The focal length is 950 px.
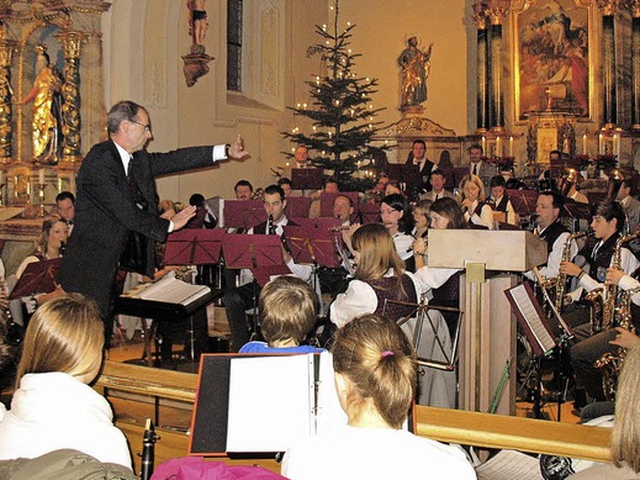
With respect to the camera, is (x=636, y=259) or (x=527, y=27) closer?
(x=636, y=259)

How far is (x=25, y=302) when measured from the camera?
330 inches

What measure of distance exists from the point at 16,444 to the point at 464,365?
2957 millimetres

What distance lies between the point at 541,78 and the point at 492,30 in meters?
1.36

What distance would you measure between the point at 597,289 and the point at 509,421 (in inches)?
168

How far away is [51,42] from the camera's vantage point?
40.7ft

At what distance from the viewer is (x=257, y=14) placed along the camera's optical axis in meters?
17.0

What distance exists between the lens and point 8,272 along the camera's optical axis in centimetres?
1051

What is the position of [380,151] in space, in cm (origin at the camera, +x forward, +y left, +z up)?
(1648, -105, 154)

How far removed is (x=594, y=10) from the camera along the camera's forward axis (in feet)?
59.4

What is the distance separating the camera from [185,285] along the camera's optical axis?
7.06 meters

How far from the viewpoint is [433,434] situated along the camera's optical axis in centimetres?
300

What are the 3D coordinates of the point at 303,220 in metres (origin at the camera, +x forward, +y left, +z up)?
(8.88, 0.15, 0.18)

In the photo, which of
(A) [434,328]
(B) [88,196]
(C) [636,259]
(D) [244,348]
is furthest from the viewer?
(C) [636,259]

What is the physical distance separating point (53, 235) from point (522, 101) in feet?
42.2

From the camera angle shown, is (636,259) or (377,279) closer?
(377,279)

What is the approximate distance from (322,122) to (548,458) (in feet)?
43.0

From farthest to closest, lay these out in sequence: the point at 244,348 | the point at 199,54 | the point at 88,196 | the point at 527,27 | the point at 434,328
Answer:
the point at 527,27 → the point at 199,54 → the point at 434,328 → the point at 88,196 → the point at 244,348

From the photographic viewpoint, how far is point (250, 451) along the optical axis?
10.3 feet

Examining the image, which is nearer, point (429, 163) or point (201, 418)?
point (201, 418)

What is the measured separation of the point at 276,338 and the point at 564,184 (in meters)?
11.4

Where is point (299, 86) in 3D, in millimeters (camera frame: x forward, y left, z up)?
(18028, 398, 2900)

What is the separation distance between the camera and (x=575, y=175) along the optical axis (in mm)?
14891
